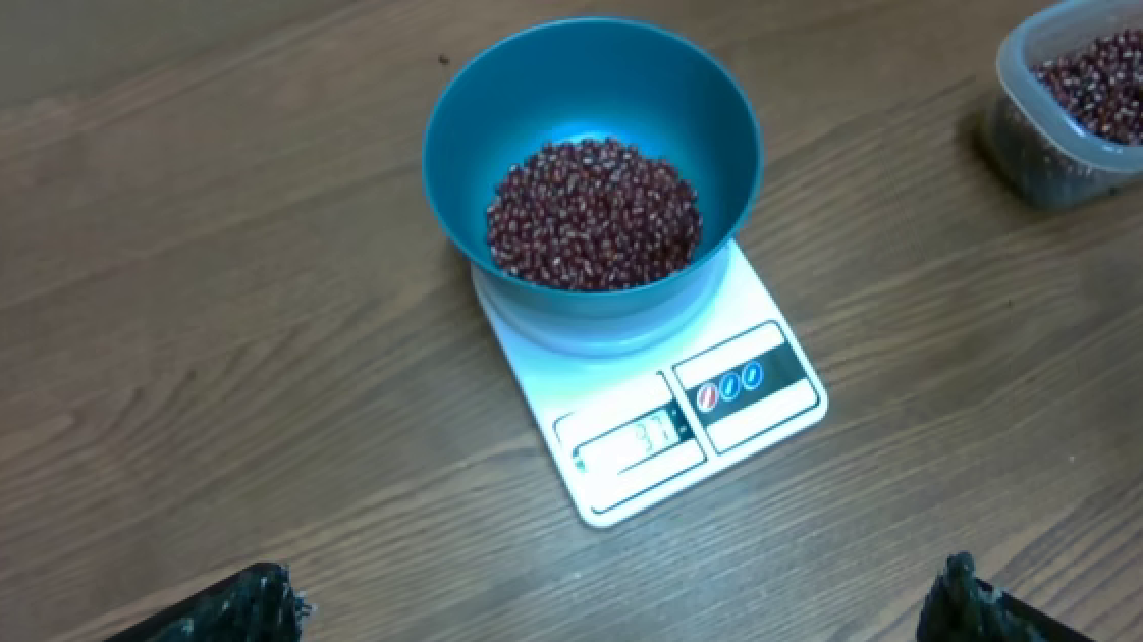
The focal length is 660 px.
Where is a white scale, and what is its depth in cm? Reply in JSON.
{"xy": [665, 390], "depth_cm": 36.5}
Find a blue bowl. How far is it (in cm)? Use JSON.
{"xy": [591, 78], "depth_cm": 37.7}
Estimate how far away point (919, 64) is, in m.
0.482
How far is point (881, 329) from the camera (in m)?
0.403
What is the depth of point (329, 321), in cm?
40.3
